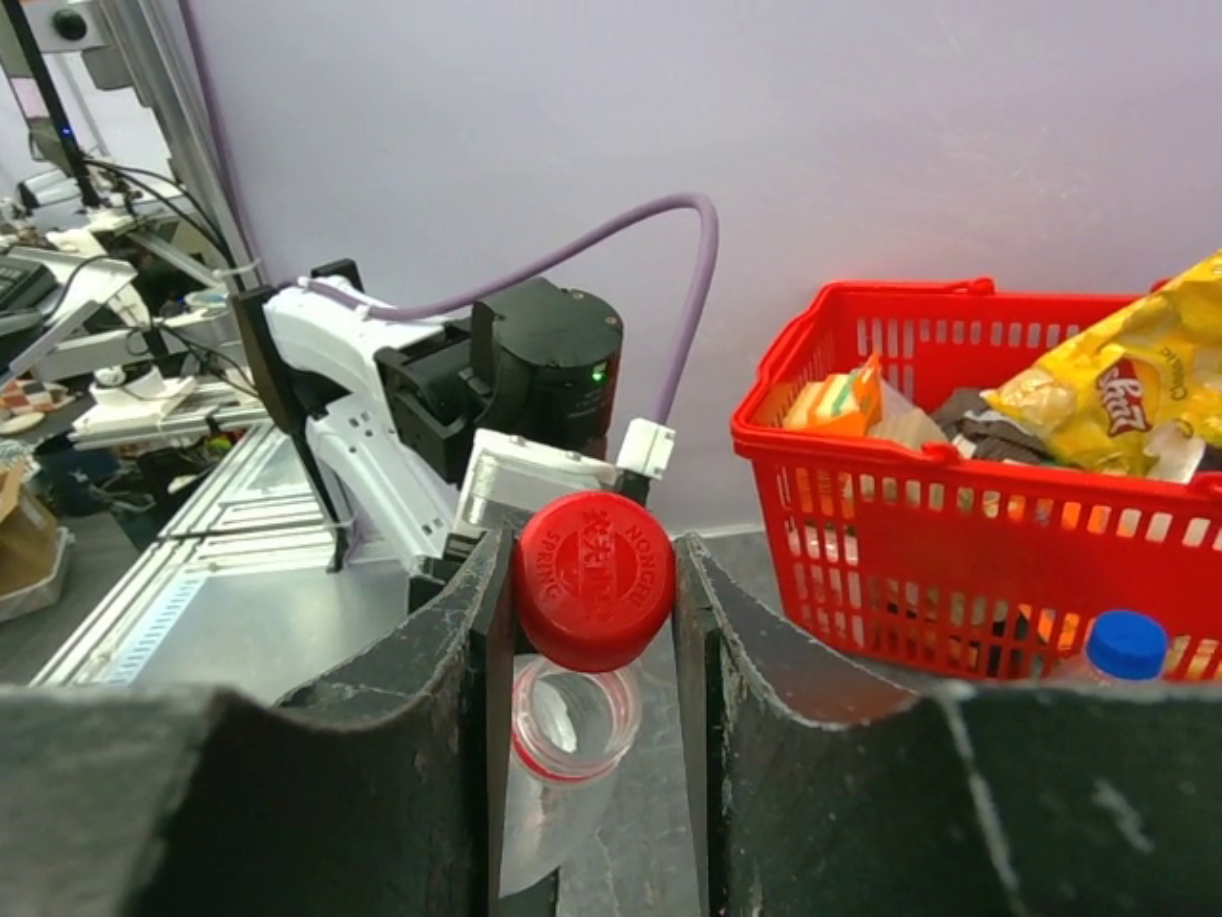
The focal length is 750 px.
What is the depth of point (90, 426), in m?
1.288
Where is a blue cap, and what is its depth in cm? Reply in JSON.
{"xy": [1127, 648], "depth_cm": 33.8}
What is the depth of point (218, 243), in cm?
72.8
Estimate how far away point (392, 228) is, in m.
0.751
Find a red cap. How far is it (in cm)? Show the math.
Position in the image: (596, 558)
Edge pixels: (595, 491), (595, 671)
Size in pixels = 671 − 491 = 180 px
True size ≈ 3.3 cm
Depth = focal length × true size ÷ size in pixels = 750 × 3.3 ÷ 180 = 13.8 cm
